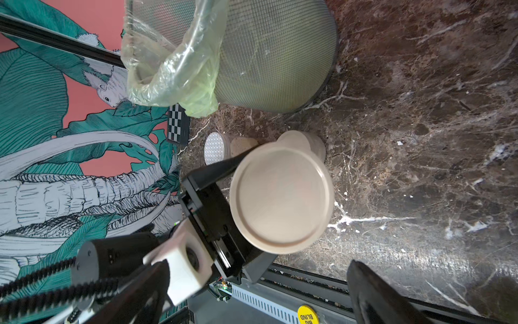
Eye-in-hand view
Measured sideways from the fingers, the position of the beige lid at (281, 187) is 1.8 cm right.
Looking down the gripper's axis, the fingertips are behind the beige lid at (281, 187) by 5.7 cm.
